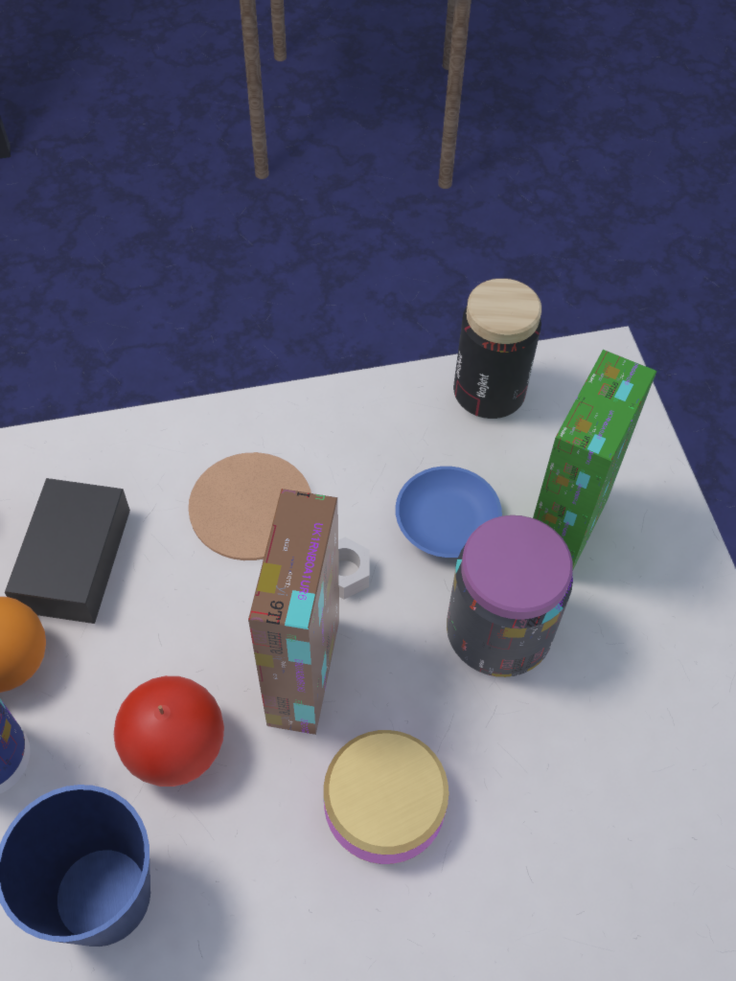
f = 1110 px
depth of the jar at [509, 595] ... 73.9 centimeters
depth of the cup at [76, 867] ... 74.6 centimeters
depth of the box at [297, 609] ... 65.4 centimeters
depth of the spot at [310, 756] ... 79.3 centimeters
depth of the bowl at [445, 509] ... 90.0 centimeters
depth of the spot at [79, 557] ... 83.6 centimeters
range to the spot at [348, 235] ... 221.4 centimeters
